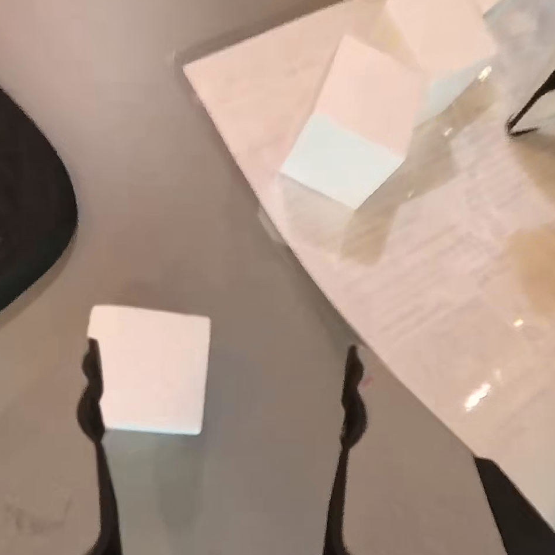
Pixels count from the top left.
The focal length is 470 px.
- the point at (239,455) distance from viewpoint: 8.9 inches
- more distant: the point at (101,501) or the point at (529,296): the point at (529,296)
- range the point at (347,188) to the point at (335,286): 2.1 inches
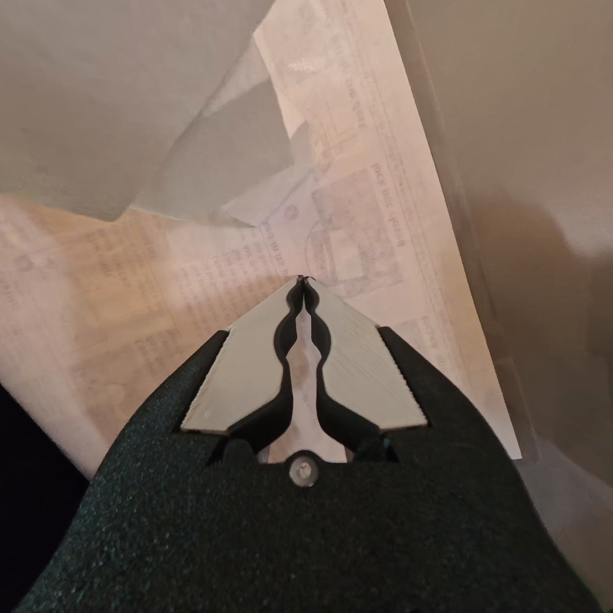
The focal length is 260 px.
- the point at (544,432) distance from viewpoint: 5.7 inches
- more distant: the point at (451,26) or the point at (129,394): the point at (129,394)
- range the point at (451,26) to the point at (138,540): 8.4 inches
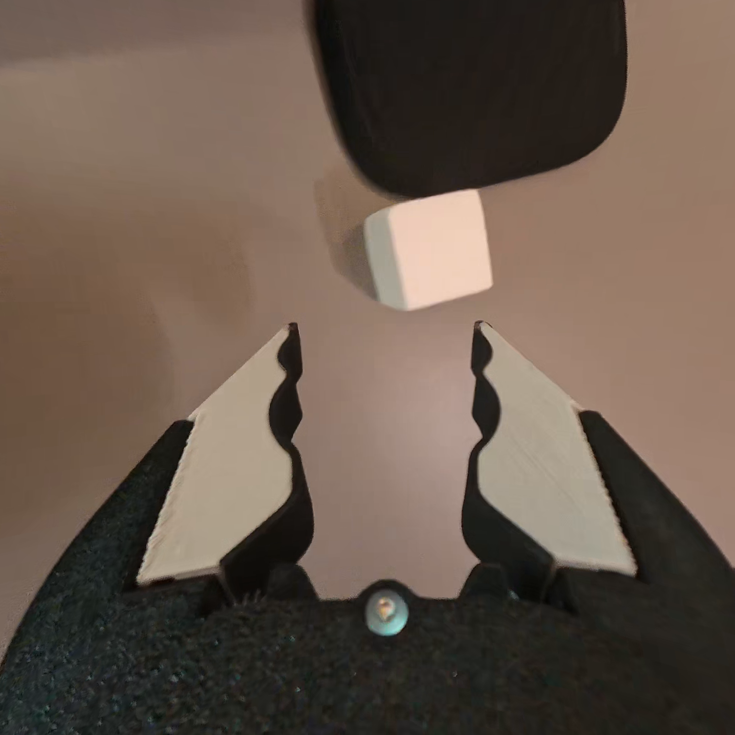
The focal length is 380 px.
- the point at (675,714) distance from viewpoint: 1.6 inches
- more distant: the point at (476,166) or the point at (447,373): the point at (447,373)
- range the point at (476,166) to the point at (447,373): 5.0 inches
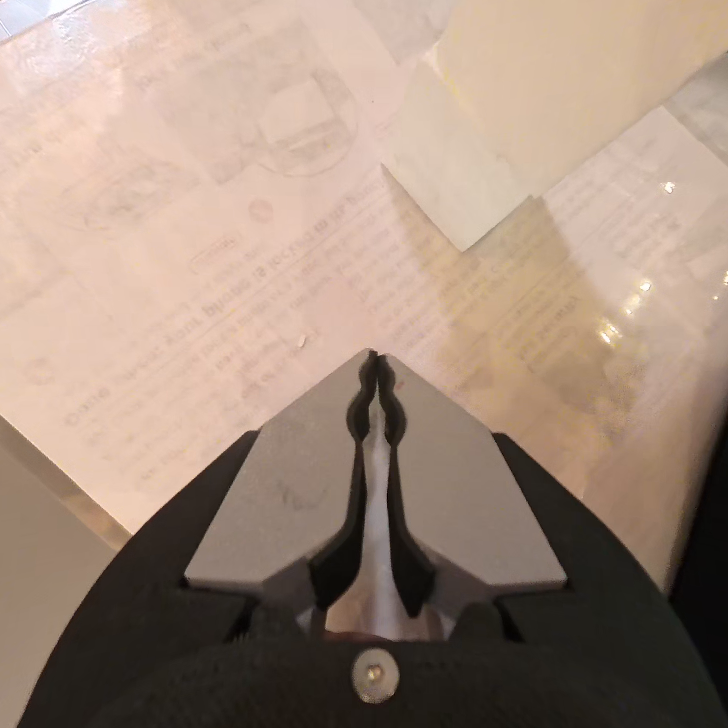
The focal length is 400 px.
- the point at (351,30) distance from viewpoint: 6.5 inches
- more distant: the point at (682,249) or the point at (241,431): the point at (682,249)
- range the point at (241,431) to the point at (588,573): 4.4 inches
